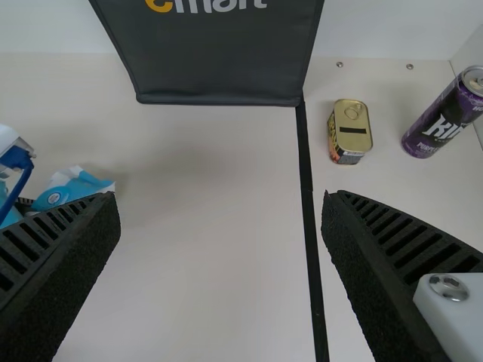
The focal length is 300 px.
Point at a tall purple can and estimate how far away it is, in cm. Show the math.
Location: (453, 111)
Edges: (435, 100), (463, 128)
Size in pixels = √((463 − 435)² + (128 − 100)²) = 40 px
Real size ≈ 5.4 cm
Depth = focal length × real size / size in pixels = 300 × 5.4 / 40 = 40.5 cm
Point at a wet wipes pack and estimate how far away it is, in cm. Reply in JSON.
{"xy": [64, 182], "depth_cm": 43.4}
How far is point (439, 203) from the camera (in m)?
0.47
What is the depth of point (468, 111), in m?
0.39
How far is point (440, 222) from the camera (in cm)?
45.8
